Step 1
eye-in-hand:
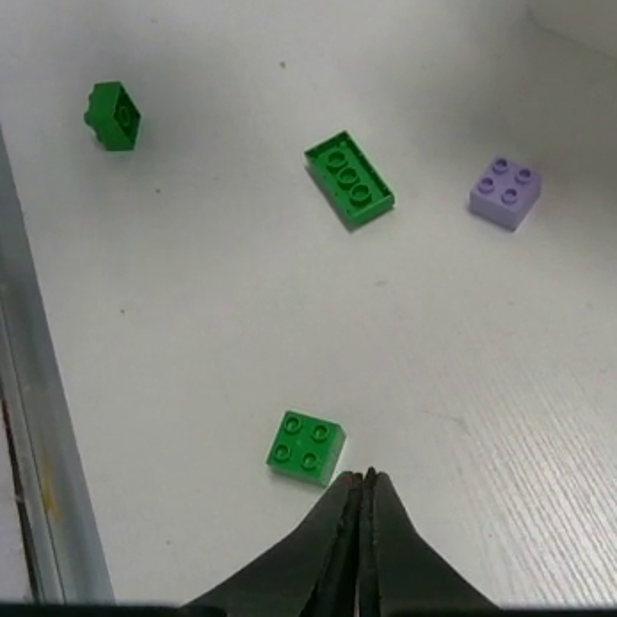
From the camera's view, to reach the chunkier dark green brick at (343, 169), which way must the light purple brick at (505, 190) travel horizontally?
Left.
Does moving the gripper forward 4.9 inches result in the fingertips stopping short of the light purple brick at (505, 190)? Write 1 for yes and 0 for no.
1
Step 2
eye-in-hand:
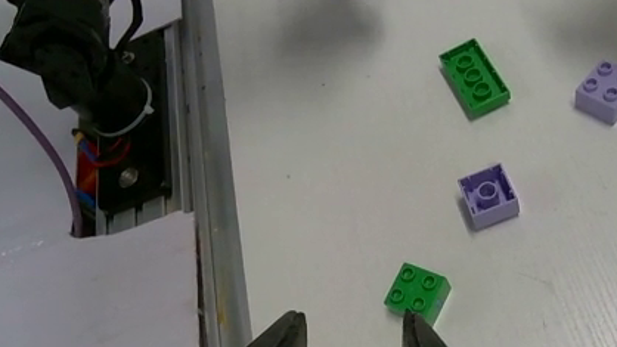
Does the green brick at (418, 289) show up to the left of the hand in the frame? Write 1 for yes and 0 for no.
0
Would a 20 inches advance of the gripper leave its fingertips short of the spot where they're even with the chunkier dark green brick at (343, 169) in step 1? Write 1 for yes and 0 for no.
0
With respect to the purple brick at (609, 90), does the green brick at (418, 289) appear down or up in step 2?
Down.
